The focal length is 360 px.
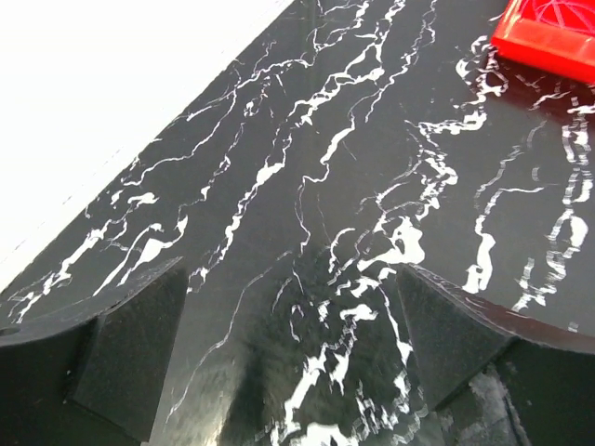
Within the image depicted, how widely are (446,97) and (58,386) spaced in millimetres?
368

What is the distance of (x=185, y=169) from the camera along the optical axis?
305 millimetres

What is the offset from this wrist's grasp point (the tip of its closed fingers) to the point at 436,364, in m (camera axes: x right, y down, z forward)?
(0.045, 0.024, -0.038)

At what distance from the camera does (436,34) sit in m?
0.40

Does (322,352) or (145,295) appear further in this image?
(322,352)

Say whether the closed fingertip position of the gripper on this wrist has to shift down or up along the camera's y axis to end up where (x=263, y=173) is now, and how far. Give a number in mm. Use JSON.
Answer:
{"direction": "up", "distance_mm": 63}

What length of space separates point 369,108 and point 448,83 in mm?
89

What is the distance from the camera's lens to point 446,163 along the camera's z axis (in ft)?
0.99

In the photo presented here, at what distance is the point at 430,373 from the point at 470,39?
1.311 ft

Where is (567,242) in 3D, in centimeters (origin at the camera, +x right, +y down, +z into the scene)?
(19.7, 1.2, 26.3)

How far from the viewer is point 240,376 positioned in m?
0.22

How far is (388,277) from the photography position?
0.25 m

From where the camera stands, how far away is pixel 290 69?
0.37 m

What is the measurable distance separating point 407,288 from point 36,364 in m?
0.12

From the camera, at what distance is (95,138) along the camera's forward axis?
0.32 meters

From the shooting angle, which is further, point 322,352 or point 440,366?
point 322,352

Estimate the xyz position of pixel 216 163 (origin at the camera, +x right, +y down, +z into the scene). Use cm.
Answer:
(-7.0, -5.3, 30.8)

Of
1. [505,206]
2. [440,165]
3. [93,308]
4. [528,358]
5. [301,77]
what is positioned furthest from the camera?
[301,77]

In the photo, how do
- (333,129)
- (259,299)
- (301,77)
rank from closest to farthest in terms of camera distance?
(259,299), (333,129), (301,77)

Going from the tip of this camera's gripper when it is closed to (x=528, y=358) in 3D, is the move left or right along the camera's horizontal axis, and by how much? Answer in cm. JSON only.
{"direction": "right", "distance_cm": 4.6}

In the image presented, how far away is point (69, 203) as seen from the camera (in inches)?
11.43

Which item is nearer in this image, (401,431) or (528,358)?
(528,358)

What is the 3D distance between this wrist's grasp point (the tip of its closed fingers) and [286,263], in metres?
0.11

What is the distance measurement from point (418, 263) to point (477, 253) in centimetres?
4.4

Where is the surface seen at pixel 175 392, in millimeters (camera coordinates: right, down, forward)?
(-75, 101, 218)

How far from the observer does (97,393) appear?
8.0 cm

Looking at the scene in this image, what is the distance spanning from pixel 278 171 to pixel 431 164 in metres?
0.13
